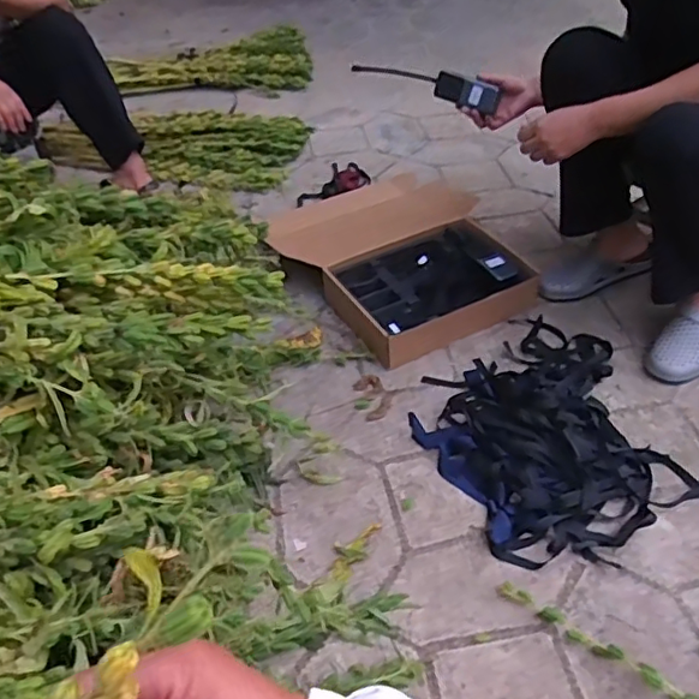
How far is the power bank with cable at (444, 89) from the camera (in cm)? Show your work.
Edges: (354, 64), (497, 107)
Real size ~ 29.0 cm
Size in the image = sqrt((497 - 354)**2 + (107 - 64)**2) = 149 px
Focal length ~ 670 px
Distance = focal length * real size / size in the image = 670 * 29.0 / 149 = 130.4 cm
